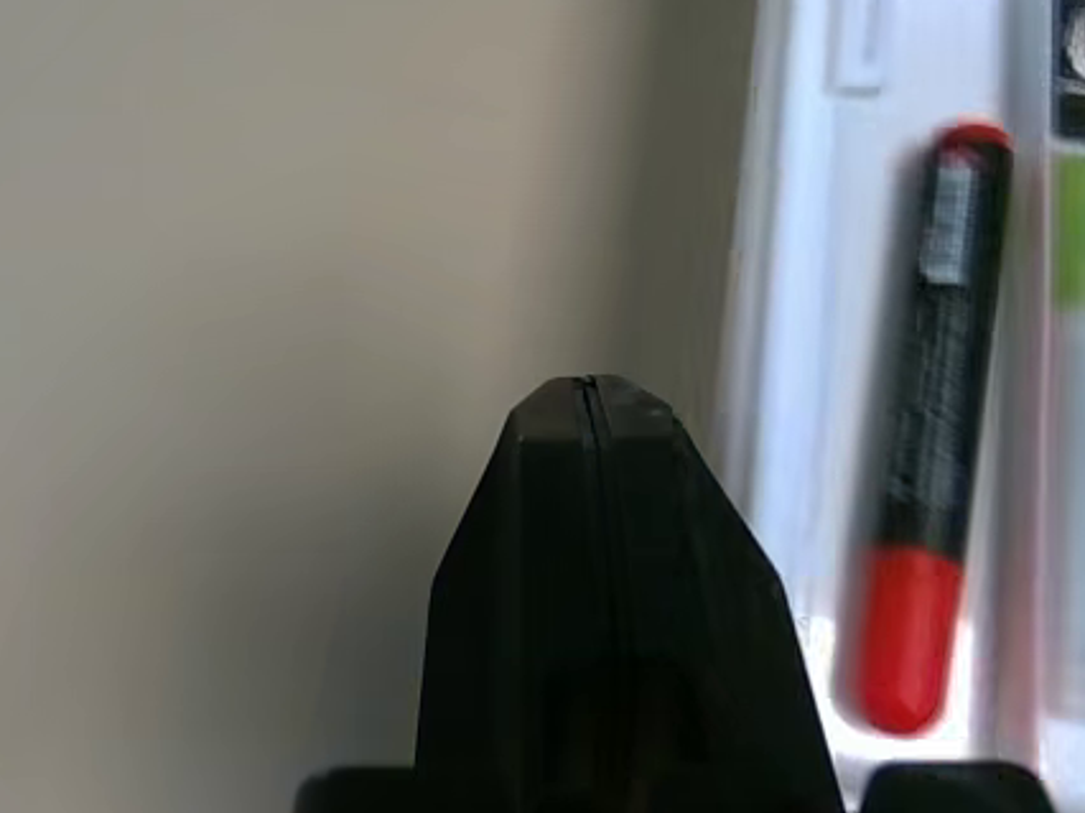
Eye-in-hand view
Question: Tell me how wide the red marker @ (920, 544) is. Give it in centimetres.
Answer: 1.7 centimetres wide.

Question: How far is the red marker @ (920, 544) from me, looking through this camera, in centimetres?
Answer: Maybe 18.4 centimetres.

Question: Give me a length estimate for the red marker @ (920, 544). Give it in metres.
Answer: around 0.125 metres

